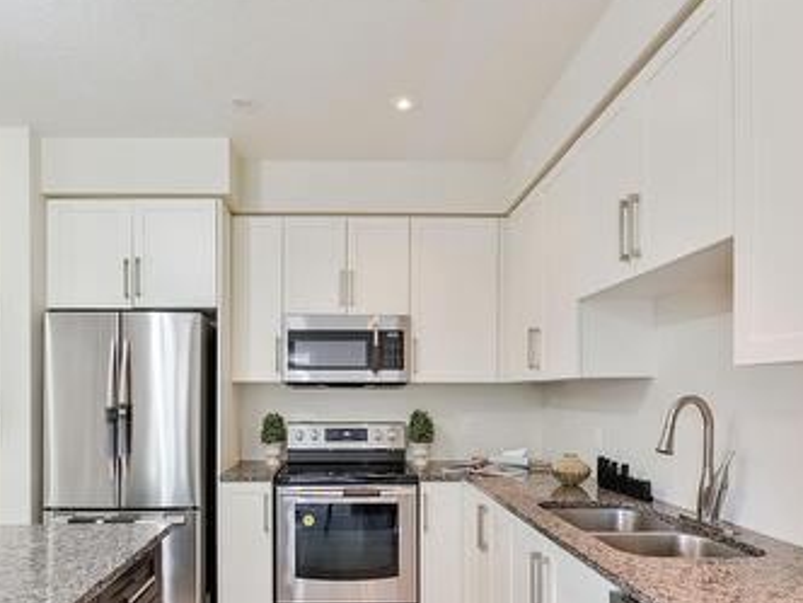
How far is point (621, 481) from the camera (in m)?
2.815
